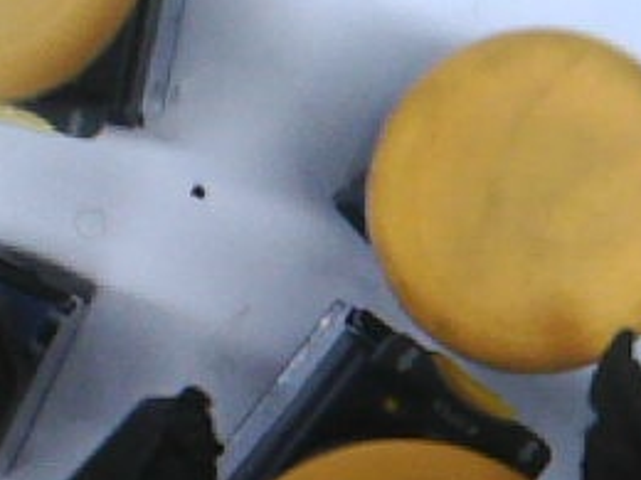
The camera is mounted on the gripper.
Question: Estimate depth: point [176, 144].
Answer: 20.6 cm

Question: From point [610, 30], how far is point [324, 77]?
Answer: 5.0 cm

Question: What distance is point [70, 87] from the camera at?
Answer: 16.7 cm

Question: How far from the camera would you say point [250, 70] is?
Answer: 20.5 cm

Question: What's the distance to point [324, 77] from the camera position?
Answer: 20.5 cm

